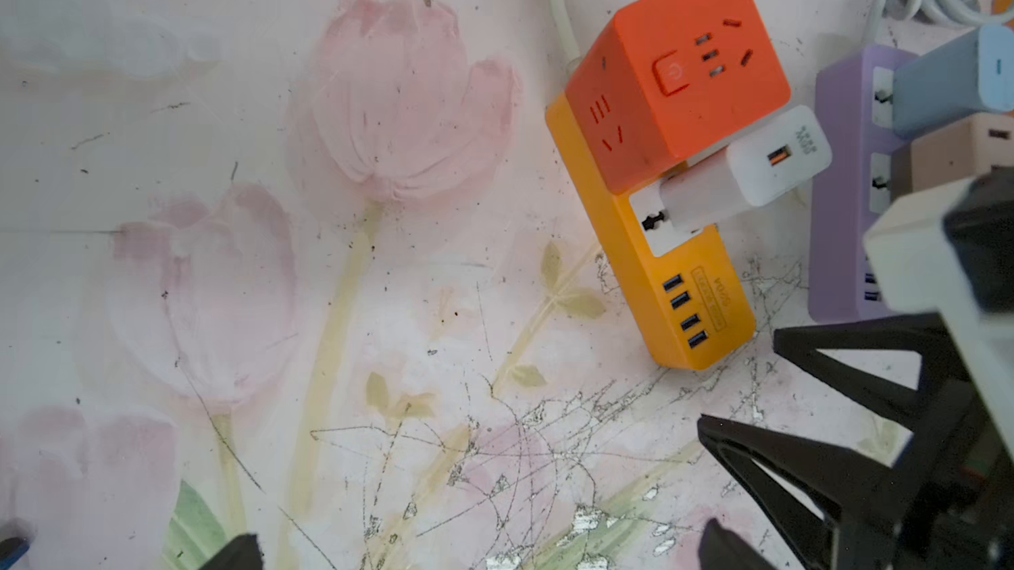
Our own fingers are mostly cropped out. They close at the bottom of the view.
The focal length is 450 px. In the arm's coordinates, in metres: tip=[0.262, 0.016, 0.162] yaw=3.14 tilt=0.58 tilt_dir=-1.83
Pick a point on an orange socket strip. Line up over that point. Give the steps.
Orange socket strip: pixel (679, 75)
Going straight down, the gripper lands at: (439, 430)
Error right in the image: about 0.087 m
Error up in the image: about 0.138 m
Image right, in the arm's axes = (cos(yaw), sin(yaw)) = (cos(3.14), sin(3.14)) = (-1.000, 0.002)
Image up, in the arm's axes = (-sin(yaw), cos(yaw)) = (-0.002, -1.000)
Move = error right * image right + error up * image up = 0.087 * (-1.000, 0.002) + 0.138 * (-0.002, -1.000) = (-0.087, -0.138) m
New position = tip + move = (0.262, 0.016) + (-0.087, -0.138) = (0.175, -0.122) m
Length of the move = sqrt((-0.087)^2 + (-0.138)^2) = 0.163 m
Lined up to begin with (within 0.02 m)? 0.163 >= 0.02, so no
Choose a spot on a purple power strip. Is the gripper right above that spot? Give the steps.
Purple power strip: pixel (851, 202)
Going straight down, the gripper lands at: (439, 430)
Error right in the image: about 0.245 m
Error up in the image: about 0.120 m
Image right, in the arm's axes = (cos(yaw), sin(yaw)) = (cos(3.14), sin(3.14)) = (-1.000, 0.002)
Image up, in the arm's axes = (-sin(yaw), cos(yaw)) = (-0.002, -1.000)
Move = error right * image right + error up * image up = 0.245 * (-1.000, 0.002) + 0.120 * (-0.002, -1.000) = (-0.245, -0.120) m
New position = tip + move = (0.262, 0.016) + (-0.245, -0.120) = (0.017, -0.104) m
Length of the move = sqrt((-0.245)^2 + (-0.120)^2) = 0.273 m
Lined up (within 0.02 m)? 0.273 >= 0.02, so no
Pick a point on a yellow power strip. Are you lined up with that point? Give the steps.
Yellow power strip: pixel (684, 292)
Going straight down, the gripper lands at: (439, 430)
Error right in the image: about 0.129 m
Error up in the image: about 0.068 m
Image right, in the arm's axes = (cos(yaw), sin(yaw)) = (cos(3.14), sin(3.14)) = (-1.000, 0.002)
Image up, in the arm's axes = (-sin(yaw), cos(yaw)) = (-0.002, -1.000)
Move = error right * image right + error up * image up = 0.129 * (-1.000, 0.002) + 0.068 * (-0.002, -1.000) = (-0.129, -0.068) m
New position = tip + move = (0.262, 0.016) + (-0.129, -0.068) = (0.133, -0.052) m
Length of the move = sqrt((-0.129)^2 + (-0.068)^2) = 0.146 m
Lined up (within 0.02 m)? 0.146 >= 0.02, so no
